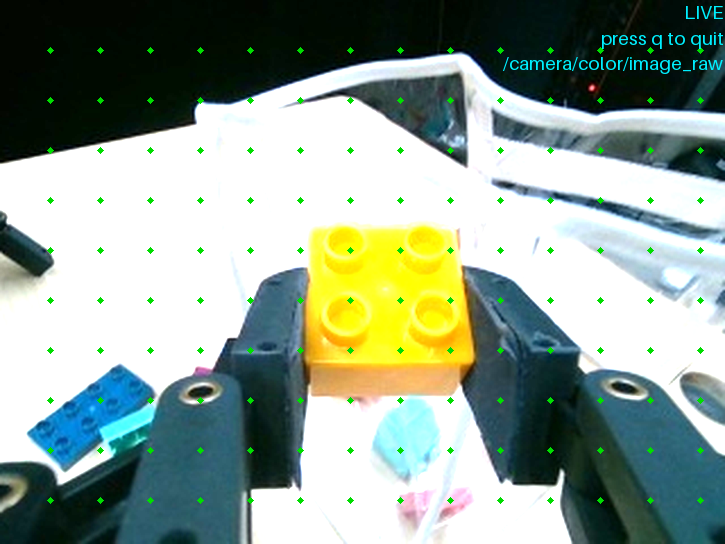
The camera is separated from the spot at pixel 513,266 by 15 cm.
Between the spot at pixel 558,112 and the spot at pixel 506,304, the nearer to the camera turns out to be the spot at pixel 506,304.
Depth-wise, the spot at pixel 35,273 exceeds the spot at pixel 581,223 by 21 cm.
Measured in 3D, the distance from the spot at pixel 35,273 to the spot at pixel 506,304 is 38 cm.
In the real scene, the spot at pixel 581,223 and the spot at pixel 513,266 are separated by 2 cm, point to point.
